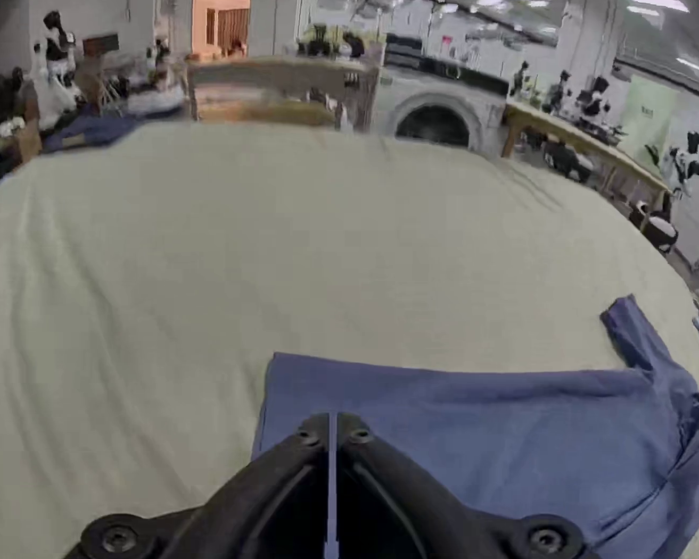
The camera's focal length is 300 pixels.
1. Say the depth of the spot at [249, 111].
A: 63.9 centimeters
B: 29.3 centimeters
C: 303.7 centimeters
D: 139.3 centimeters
D: 139.3 centimeters
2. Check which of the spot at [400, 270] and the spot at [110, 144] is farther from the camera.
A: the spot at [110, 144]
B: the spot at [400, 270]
A: the spot at [110, 144]
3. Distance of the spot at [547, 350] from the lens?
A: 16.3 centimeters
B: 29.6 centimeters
B: 29.6 centimeters
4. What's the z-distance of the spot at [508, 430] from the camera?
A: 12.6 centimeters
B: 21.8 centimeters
B: 21.8 centimeters
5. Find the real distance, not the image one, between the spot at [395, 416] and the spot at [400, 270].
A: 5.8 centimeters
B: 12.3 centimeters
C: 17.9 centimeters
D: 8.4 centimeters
C: 17.9 centimeters
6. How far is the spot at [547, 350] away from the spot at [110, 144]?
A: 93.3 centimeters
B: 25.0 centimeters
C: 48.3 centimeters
A: 93.3 centimeters
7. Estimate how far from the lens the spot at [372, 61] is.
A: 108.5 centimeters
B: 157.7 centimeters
A: 108.5 centimeters
